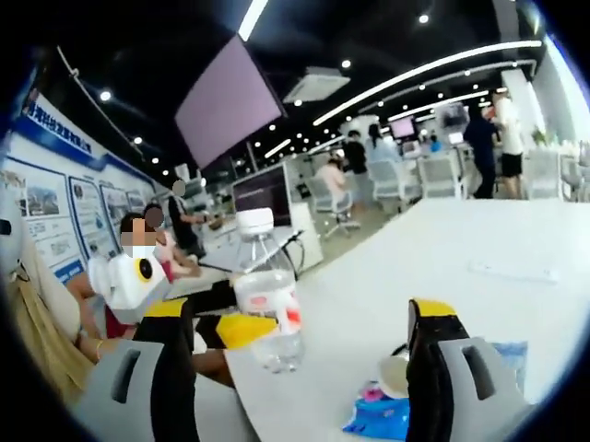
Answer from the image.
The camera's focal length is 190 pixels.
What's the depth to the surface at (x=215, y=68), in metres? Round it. Somewhere near 0.49 metres.
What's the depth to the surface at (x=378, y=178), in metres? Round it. Somewhere near 2.36 metres.
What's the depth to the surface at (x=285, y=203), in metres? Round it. Somewhere near 0.67 metres.
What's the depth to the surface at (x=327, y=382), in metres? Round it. Somewhere near 0.24 metres.
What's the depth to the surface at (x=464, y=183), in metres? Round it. Somewhere near 1.60 metres.
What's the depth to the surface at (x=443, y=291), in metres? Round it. Somewhere near 0.33 metres.
